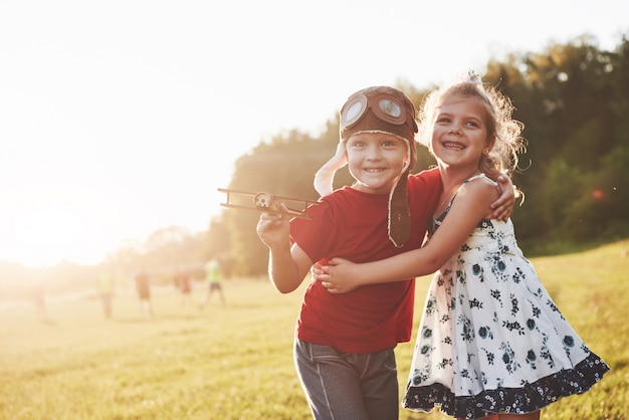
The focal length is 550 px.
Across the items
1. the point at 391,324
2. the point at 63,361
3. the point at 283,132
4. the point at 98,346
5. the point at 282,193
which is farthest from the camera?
the point at 283,132

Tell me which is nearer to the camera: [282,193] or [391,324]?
[391,324]

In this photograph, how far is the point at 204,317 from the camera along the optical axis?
693 inches

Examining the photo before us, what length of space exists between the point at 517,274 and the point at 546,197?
40217 mm

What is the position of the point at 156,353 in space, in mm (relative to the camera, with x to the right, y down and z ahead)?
(-2924, 2645, 10148)

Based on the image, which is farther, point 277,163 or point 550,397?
point 277,163

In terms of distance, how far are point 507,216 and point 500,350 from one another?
26.0 inches

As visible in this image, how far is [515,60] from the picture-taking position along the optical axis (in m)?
49.2

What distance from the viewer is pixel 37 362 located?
1089 cm

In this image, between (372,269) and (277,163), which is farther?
(277,163)

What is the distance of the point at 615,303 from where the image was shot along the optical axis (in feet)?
31.6

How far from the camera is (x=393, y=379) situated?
9.71 ft

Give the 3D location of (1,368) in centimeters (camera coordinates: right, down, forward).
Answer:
(-609, 308, 1069)

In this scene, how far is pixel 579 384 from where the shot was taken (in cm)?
262

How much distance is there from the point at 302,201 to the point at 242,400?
392 centimetres

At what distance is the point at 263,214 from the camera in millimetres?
2557

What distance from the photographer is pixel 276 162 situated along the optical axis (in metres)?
50.2

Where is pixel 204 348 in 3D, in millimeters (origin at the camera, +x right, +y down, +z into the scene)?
(-2019, 2535, 10078)

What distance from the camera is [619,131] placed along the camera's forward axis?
42281mm

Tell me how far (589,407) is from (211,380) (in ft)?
14.4

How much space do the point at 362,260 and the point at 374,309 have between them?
264 mm

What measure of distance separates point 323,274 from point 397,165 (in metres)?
0.68

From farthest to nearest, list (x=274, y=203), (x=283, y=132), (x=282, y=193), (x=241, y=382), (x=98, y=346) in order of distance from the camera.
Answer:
(x=283, y=132) → (x=282, y=193) → (x=98, y=346) → (x=241, y=382) → (x=274, y=203)
